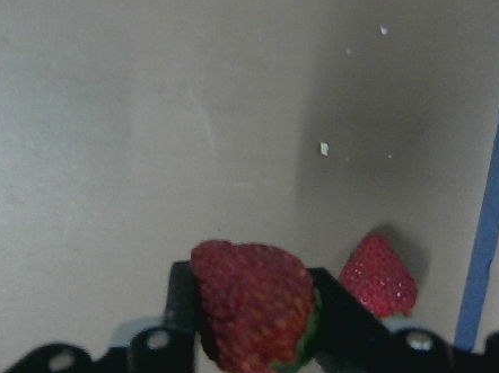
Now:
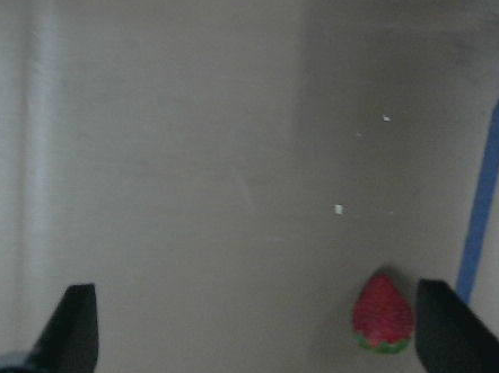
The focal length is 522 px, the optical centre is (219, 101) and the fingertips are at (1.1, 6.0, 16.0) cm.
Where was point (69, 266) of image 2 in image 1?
out of view
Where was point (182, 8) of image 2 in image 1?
out of view
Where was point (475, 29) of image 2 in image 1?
out of view
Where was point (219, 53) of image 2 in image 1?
out of view
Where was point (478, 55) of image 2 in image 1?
out of view
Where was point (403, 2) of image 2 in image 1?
out of view
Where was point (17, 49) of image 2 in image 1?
out of view
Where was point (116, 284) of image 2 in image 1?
[46, 237]
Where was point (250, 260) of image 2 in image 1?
[212, 212]
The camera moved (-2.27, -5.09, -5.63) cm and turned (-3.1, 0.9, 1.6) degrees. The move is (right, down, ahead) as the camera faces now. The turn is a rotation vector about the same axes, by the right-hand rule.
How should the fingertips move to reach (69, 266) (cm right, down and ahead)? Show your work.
Match in image 1: out of view, so can't triangulate
Depth ≈ 27.9 cm
Right of the camera = (x − centre x) × depth / focal length = (69 − 219) × 27.9 / 522 = -8.0 cm
Down from the camera = (y − centre y) × depth / focal length = (266 − 101) × 27.9 / 522 = 8.8 cm
Offset = (right, down, depth) − fingertips = (-8.0, 8.8, 27.9) − (1.1, 6.0, 16.0) = (-9.1, 2.8, 11.9) cm
Between the fingers? no
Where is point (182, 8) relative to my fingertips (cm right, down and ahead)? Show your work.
Match in image 1: out of view, so can't triangulate
Depth ≈ 25.4 cm
Right of the camera = (x − centre x) × depth / focal length = (182 − 219) × 25.4 / 522 = -1.8 cm
Down from the camera = (y − centre y) × depth / focal length = (8 − 101) × 25.4 / 522 = -4.5 cm
Offset = (right, down, depth) − fingertips = (-1.8, -4.5, 25.4) − (1.1, 6.0, 16.0) = (-2.9, -10.5, 9.4) cm
Between the fingers? no
